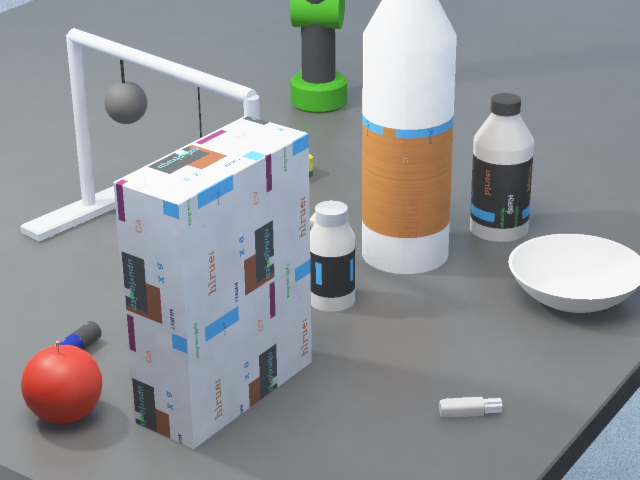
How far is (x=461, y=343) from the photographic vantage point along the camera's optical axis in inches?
50.51

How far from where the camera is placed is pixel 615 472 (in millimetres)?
2660

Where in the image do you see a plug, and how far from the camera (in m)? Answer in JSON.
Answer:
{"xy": [469, 407], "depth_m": 1.174}

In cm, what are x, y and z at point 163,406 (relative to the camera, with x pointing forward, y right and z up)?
(114.4, -12.7, -13.5)

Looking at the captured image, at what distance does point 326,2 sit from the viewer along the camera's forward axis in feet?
5.597

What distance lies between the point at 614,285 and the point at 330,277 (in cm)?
27.7

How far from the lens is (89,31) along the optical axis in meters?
2.047

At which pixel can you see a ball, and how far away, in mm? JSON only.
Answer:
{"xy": [125, 102], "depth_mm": 1391}

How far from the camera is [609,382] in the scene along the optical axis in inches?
48.20

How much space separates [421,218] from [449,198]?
0.042 m

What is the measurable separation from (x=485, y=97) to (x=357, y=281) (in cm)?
50.9

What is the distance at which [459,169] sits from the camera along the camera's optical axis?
1615 mm

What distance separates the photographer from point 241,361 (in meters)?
1.164

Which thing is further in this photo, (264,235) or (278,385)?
(278,385)

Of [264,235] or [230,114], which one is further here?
[230,114]

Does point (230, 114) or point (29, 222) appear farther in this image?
point (230, 114)

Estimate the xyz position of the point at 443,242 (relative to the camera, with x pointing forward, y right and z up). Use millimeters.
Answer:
(1404, 123, -2)

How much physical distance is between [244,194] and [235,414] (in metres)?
0.196

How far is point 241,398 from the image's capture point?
1.179 metres
